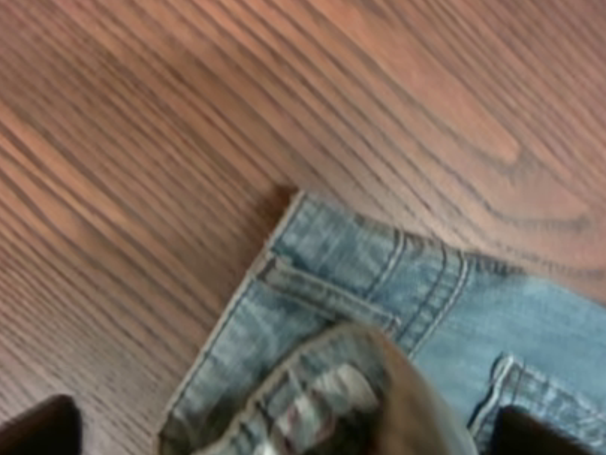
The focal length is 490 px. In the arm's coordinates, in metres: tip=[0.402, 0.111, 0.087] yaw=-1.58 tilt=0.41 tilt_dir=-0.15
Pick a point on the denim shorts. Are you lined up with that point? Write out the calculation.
Denim shorts: pixel (512, 343)
Where the gripper would land: (272, 337)
Offset right in the picture: about 0.095 m
Offset up in the picture: about -0.006 m
Picture right, in the arm's axes = (cos(yaw), sin(yaw)) = (cos(-1.58), sin(-1.58)) = (-0.009, -1.000)
Picture up, in the arm's axes = (-sin(yaw), cos(yaw)) = (1.000, -0.009)
Move = offset right * picture right + offset up * picture up = 0.095 * (-0.009, -1.000) + (-0.006) * (1.000, -0.009) = (-0.007, -0.095) m
Target = tip + move = (0.402, 0.111) + (-0.007, -0.095) = (0.395, 0.016) m
Distance to move = sqrt((-0.007)^2 + (-0.095)^2) = 0.095 m
Lined up (within 0.02 m)? 0.095 >= 0.02, so no
